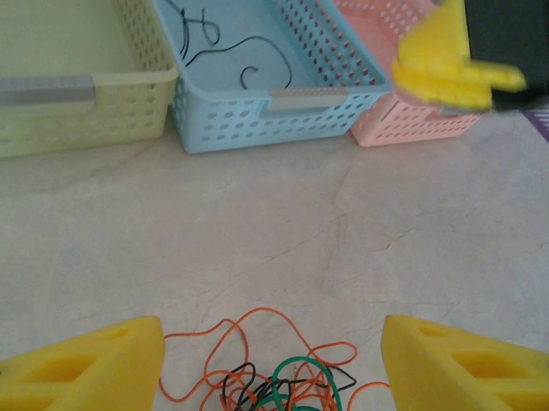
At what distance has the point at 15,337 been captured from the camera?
0.677 feet

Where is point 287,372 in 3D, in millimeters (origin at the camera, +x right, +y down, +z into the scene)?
(13, 123, 247)

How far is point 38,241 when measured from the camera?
0.781 feet

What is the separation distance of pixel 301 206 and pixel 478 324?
208 millimetres

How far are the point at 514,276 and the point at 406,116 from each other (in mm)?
220

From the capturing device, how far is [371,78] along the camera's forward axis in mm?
349

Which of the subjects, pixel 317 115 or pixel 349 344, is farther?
pixel 317 115

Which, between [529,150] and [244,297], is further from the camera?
[529,150]

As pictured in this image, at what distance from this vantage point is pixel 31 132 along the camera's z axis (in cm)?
24.4

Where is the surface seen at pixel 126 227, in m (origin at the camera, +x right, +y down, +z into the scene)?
(-0.112, 0.016, 0.264)

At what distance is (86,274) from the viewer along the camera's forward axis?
0.237m

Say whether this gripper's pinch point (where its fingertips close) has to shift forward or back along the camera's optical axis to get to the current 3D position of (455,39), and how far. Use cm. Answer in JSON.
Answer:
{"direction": "forward", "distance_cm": 6.8}

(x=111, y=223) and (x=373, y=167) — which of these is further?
(x=373, y=167)

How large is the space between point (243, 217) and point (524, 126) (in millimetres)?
557

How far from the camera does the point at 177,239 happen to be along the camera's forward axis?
0.893 feet

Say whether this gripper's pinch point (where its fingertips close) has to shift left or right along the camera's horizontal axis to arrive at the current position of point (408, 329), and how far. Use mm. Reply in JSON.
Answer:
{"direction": "right", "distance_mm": 32}

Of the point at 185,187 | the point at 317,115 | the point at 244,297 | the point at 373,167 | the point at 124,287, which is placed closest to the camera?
the point at 124,287

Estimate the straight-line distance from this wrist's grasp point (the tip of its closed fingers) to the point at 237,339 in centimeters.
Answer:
16.9

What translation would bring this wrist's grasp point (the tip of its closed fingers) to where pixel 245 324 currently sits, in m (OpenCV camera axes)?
(-0.019, 0.055, 0.163)

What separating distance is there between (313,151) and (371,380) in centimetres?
23.0

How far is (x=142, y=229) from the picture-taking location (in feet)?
0.876

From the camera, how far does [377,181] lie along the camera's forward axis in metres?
0.383

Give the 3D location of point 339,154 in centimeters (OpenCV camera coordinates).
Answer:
(7.9, -6.0, 38.5)

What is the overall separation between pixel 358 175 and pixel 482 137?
27.2 cm

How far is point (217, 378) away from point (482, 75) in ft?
0.793

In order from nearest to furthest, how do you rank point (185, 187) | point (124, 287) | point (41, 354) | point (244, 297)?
point (41, 354) < point (124, 287) < point (244, 297) < point (185, 187)

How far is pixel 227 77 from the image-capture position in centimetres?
38.4
